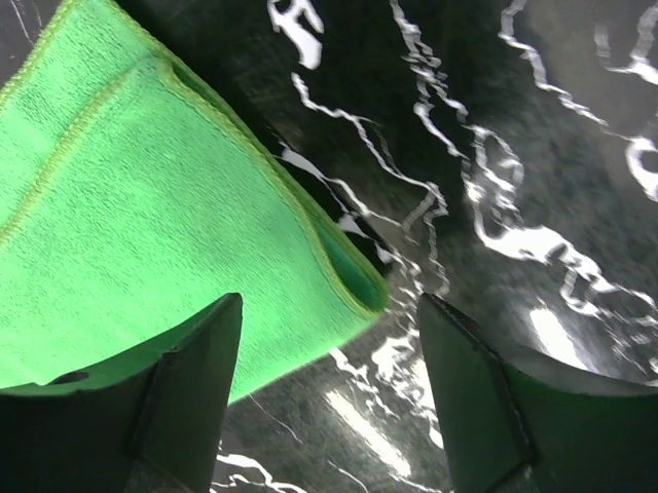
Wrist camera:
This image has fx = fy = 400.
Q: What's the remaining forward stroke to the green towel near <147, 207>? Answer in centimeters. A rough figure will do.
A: 4 cm
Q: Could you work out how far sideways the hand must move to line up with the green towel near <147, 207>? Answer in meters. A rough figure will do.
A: 0.08 m to the left
